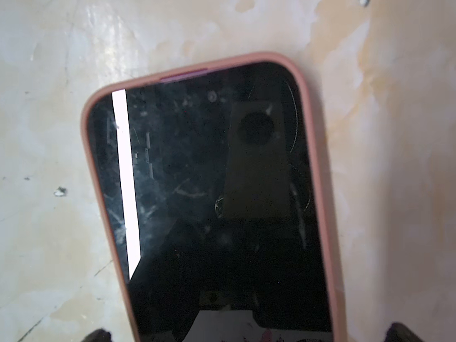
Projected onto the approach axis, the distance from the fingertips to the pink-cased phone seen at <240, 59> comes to 31mm.
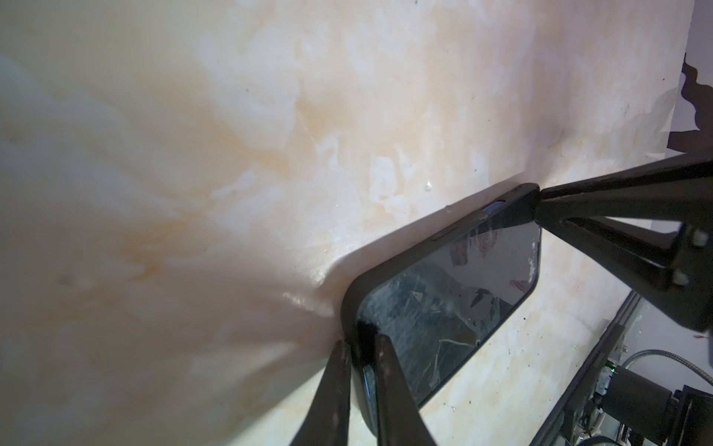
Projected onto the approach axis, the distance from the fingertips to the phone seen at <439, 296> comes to 24mm.
